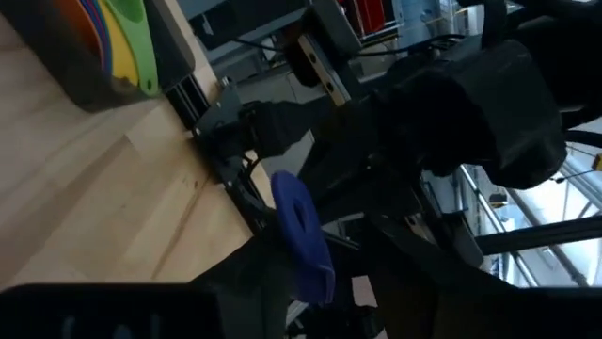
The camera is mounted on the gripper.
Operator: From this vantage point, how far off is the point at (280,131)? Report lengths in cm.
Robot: 47.5cm
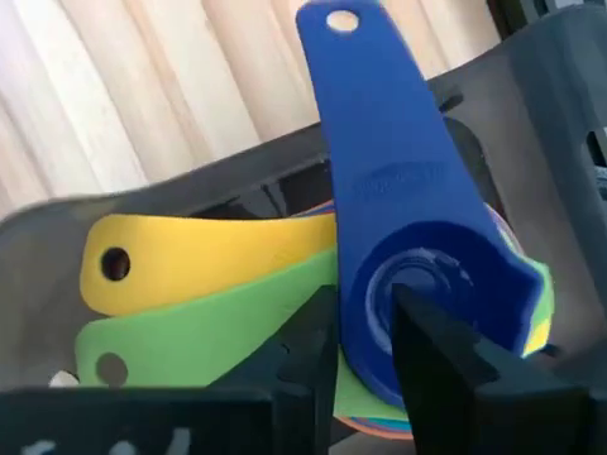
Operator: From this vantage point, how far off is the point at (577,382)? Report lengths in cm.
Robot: 19.6cm
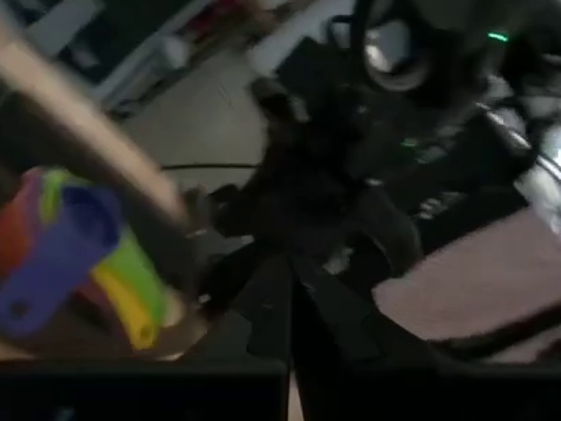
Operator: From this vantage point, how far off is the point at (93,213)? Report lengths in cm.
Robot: 31.3cm
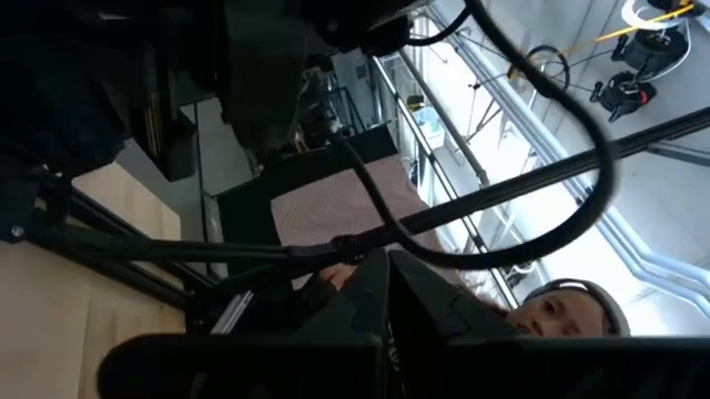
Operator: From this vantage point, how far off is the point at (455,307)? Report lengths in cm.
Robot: 6.7cm
